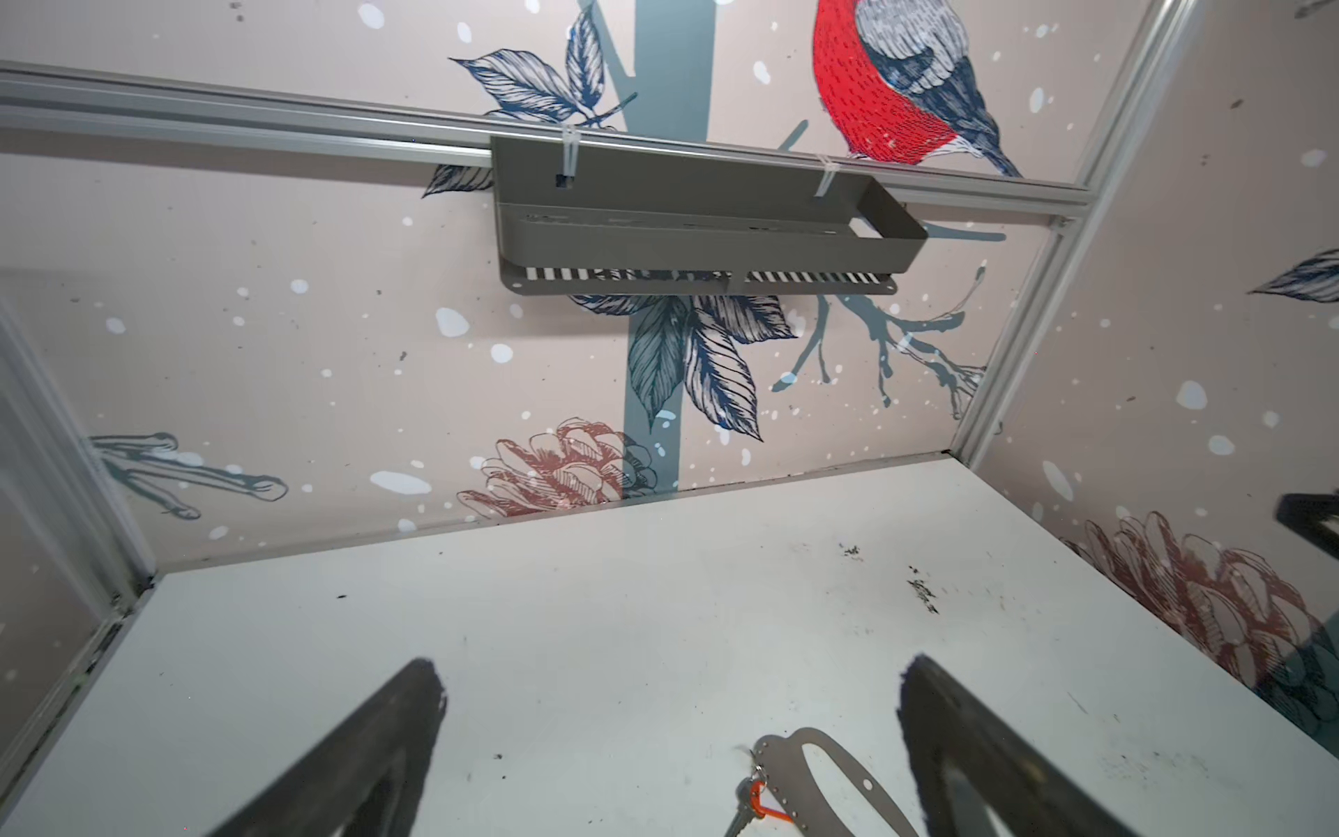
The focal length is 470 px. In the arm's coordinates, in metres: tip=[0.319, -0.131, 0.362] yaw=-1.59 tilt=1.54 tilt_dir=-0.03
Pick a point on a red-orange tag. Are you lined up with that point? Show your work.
Red-orange tag: at (762, 803)
Going straight down, the gripper lands: below the image
Offset right in the image ≈ 0.120 m
Offset up in the image ≈ 0.136 m
Image right, in the arm's axes = (cos(yaw), sin(yaw)) = (cos(-1.59), sin(-1.59)) = (-0.019, -1.000)
Image up, in the arm's axes = (-sin(yaw), cos(yaw)) = (1.000, -0.019)
Move = offset right * image right + offset up * image up = 0.120 * (-0.019, -1.000) + 0.136 * (1.000, -0.019) = (0.134, -0.123) m
New position = tip + move = (0.319, -0.131) + (0.134, -0.123) = (0.453, -0.254) m
Length of the move = sqrt(0.134^2 + (-0.123)^2) = 0.182 m
Lined up (within 0.02 m)? 0.182 >= 0.02, so no
